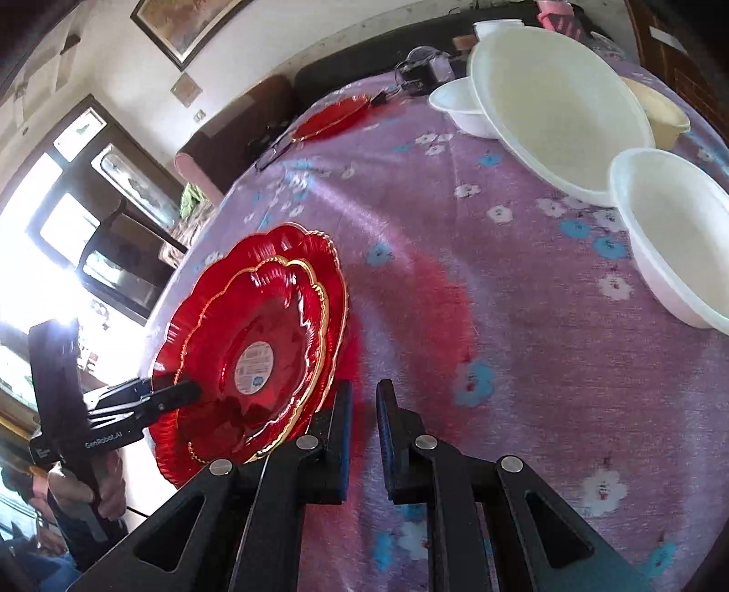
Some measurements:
Can you tell me whether the point at (275,185) or the point at (211,149) is closer to the camera?
a. the point at (275,185)
b. the point at (211,149)
Answer: a. the point at (275,185)
How far off is the point at (314,491) from whoever took this picture?
a. 6.5 centimeters
b. 12.2 centimeters
Answer: a. 6.5 centimeters
Along the camera's viewing axis, how much farther is the point at (319,245) than the point at (532,436)?
a. 11.5 centimeters
b. 17.5 centimeters
c. 7.6 centimeters
d. 26.5 centimeters
Answer: c. 7.6 centimeters
